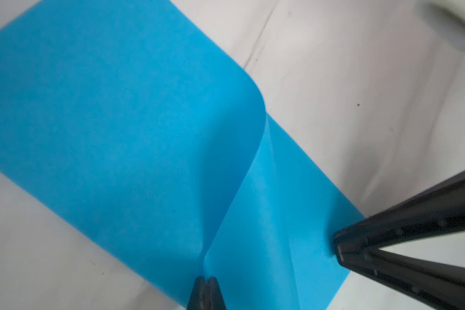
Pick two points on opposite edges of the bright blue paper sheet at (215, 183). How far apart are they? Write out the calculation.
Real size ≈ 20.2 cm
Edges: (6, 26), (343, 280)
Size in the image = sqrt((343 - 6)^2 + (280 - 26)^2) = 422 px
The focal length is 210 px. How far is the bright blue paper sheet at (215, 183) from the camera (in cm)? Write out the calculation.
Distance = focal length * real size / size in the image = 210 * 20.2 / 422 = 10.1 cm
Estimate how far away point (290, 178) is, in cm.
11.4
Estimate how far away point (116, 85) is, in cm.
9.4
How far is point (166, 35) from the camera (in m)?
0.098
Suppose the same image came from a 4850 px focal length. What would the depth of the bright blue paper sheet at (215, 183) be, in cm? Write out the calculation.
Distance = focal length * real size / size in the image = 4850 * 20.2 / 422 = 232.2 cm
